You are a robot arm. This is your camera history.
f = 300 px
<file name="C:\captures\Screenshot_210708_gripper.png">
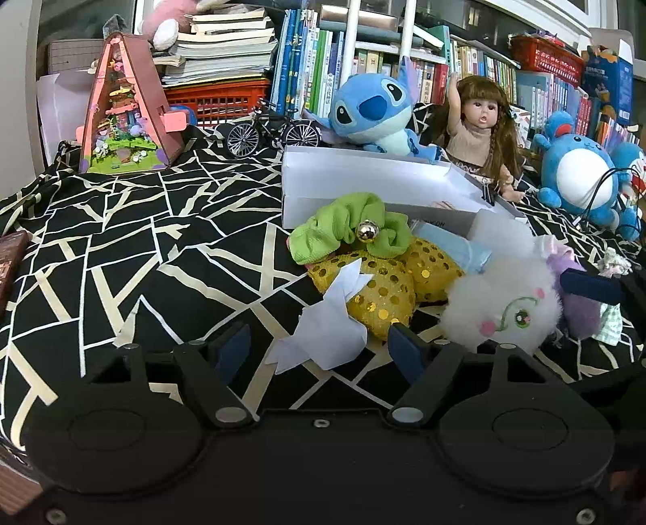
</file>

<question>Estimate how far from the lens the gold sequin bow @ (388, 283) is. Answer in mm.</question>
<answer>Maybe 185 millimeters.</answer>
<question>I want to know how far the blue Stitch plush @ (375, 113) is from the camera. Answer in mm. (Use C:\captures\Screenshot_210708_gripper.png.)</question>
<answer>It's roughly 441 millimeters from the lens.</answer>
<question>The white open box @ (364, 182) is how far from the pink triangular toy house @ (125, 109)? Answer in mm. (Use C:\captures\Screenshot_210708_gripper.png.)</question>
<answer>About 401 millimeters.</answer>
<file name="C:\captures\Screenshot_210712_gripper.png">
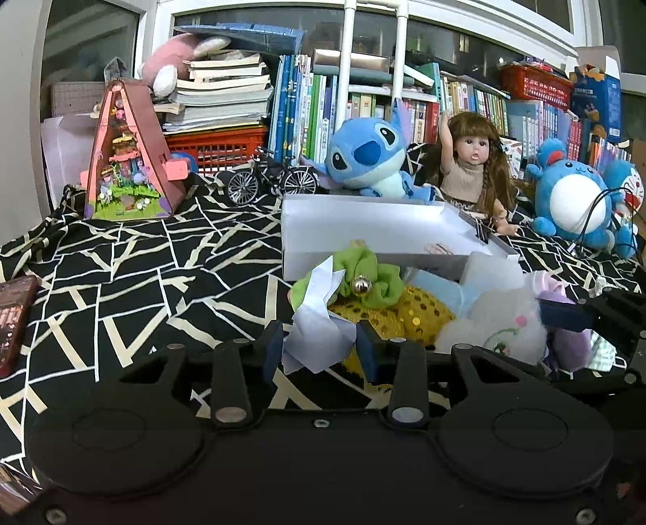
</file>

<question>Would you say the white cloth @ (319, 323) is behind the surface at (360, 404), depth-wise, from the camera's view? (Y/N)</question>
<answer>N</answer>
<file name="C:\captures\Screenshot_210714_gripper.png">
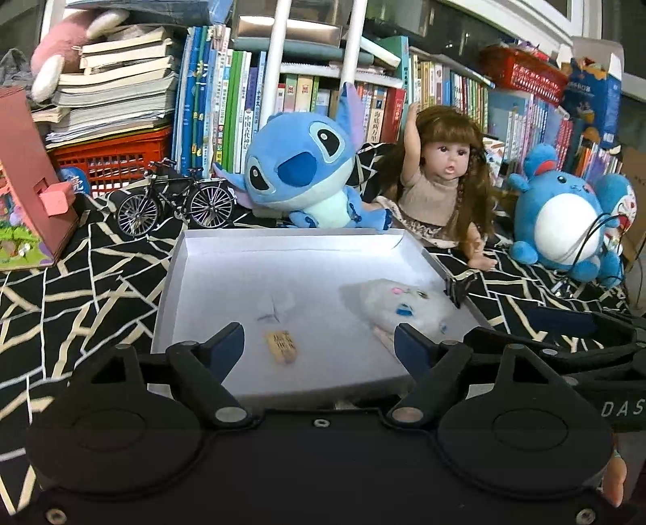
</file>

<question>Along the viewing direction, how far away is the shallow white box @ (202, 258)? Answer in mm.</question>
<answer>Maybe 337 millimeters.</answer>
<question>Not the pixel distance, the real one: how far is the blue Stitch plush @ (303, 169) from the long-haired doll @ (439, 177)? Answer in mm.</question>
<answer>The distance is about 204 millimeters.</answer>
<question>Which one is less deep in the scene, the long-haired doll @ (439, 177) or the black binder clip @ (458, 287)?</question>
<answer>Looks like the black binder clip.</answer>
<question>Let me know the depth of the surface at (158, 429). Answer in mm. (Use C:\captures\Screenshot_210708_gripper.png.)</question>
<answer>That's 49 millimeters.</answer>
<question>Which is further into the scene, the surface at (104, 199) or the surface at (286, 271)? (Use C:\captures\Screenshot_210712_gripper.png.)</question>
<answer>That would be the surface at (104, 199).</answer>
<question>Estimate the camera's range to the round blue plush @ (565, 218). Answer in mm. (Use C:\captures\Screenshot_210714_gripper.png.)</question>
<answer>Close to 389 millimeters.</answer>
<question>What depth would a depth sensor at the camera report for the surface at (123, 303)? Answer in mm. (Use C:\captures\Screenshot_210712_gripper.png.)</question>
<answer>About 245 millimeters from the camera.</answer>
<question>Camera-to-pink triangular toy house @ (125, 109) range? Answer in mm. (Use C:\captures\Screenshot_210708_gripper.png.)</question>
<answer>It's about 370 millimeters away.</answer>
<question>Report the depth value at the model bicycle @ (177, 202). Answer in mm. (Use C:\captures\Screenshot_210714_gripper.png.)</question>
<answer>Estimated at 393 millimeters.</answer>
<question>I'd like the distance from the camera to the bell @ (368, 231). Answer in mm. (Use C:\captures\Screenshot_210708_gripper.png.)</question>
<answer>Approximately 181 millimeters.</answer>
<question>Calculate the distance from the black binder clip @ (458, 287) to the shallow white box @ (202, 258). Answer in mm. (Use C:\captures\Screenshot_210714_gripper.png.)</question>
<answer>Just about 296 millimeters.</answer>
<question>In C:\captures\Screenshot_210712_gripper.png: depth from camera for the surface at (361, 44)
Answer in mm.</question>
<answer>Depth: 704 millimeters.</answer>
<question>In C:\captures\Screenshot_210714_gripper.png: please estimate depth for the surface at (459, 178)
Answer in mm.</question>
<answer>I'd estimate 413 millimeters.</answer>
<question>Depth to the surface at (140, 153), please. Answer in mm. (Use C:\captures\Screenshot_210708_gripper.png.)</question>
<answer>Around 408 millimeters.</answer>
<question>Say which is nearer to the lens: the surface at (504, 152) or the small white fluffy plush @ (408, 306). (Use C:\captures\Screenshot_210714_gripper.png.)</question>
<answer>The small white fluffy plush @ (408, 306), I think.</answer>
